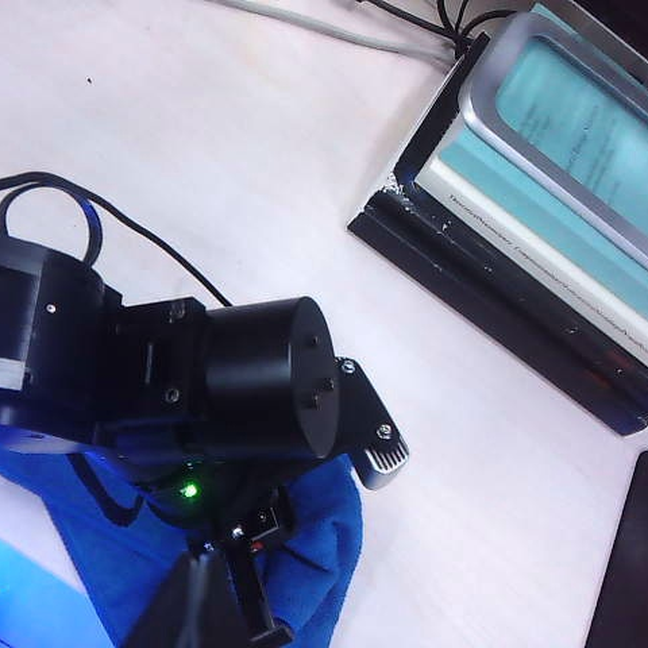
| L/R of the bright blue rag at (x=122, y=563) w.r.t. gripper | left |
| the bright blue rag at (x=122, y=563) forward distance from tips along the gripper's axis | 17.2 cm |
